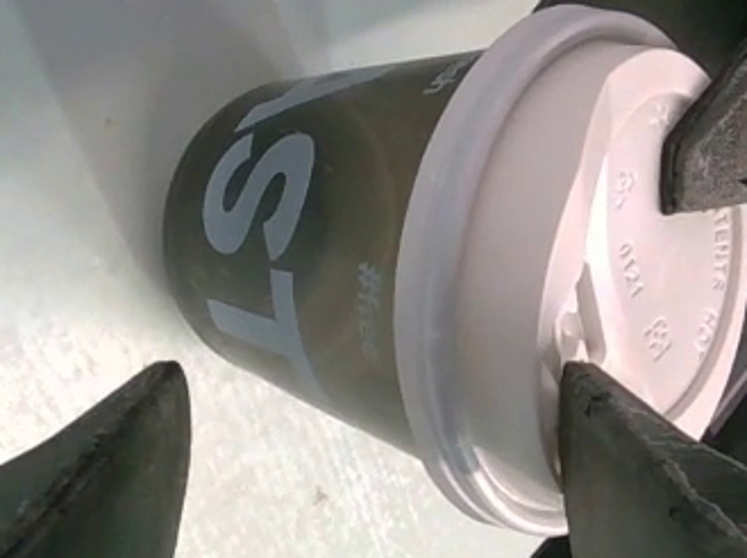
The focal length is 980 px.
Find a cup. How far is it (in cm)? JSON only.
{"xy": [425, 246], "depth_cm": 14.1}
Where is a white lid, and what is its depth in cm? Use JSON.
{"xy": [552, 275], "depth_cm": 13.6}
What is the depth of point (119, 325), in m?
0.207
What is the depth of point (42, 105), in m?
0.187
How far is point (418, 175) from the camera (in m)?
0.146
